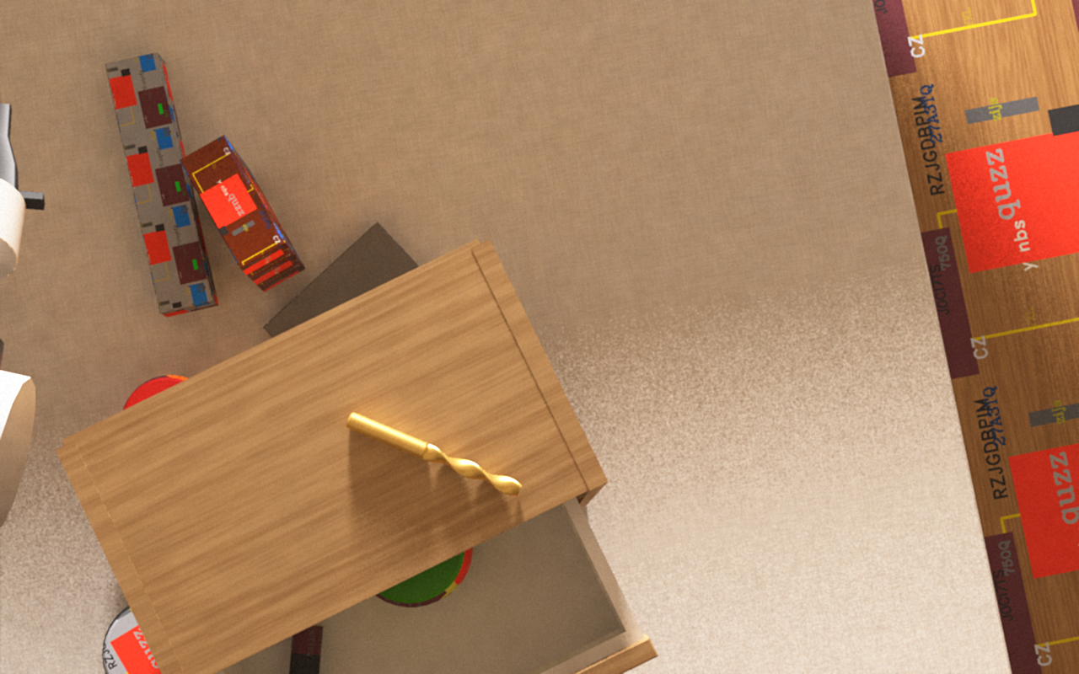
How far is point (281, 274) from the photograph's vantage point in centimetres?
220.2

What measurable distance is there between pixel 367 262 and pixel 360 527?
26.78 inches

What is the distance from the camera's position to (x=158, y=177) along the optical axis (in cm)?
221.2

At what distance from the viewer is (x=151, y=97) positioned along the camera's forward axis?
2217mm

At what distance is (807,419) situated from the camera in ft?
7.346

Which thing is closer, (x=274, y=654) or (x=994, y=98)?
(x=274, y=654)

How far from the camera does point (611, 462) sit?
2236 millimetres

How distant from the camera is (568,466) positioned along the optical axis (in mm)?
1569

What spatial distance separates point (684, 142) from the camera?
225.7cm

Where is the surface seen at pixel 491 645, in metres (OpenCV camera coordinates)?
(-0.029, 0.189, 1.688)

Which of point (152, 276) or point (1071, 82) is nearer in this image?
point (152, 276)

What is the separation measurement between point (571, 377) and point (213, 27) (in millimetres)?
411

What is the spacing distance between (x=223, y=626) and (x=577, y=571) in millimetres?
242

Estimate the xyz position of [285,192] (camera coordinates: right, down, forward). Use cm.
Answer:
(-20.8, -11.8, 225.3)

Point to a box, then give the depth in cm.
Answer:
(242,214), 206.5 cm

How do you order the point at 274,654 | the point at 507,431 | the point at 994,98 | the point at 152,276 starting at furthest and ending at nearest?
the point at 994,98 → the point at 152,276 → the point at 274,654 → the point at 507,431

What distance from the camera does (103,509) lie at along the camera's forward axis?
61.66 inches

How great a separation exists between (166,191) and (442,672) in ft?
2.167
